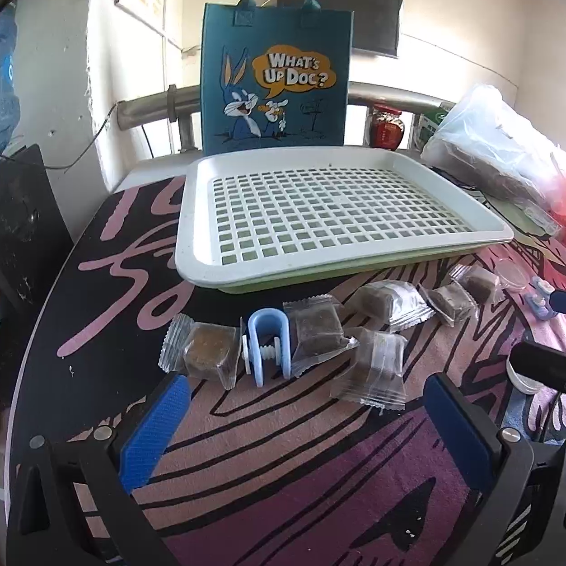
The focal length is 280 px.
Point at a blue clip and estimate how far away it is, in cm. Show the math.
Location: (267, 321)
Edge pixels: (242, 348), (290, 346)
Size in the image = sqrt((290 - 242)^2 + (348 - 346)^2) = 48 px
True size ≈ 2.5 cm
Depth = focal length * true size / size in the image = 280 * 2.5 / 48 = 14.6 cm
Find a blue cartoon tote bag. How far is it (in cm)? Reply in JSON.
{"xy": [275, 67], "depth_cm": 34.9}
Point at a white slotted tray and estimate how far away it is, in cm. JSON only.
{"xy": [264, 217], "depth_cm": 25.0}
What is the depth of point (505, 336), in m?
0.175
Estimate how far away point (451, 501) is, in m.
0.095
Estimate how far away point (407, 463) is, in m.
0.114
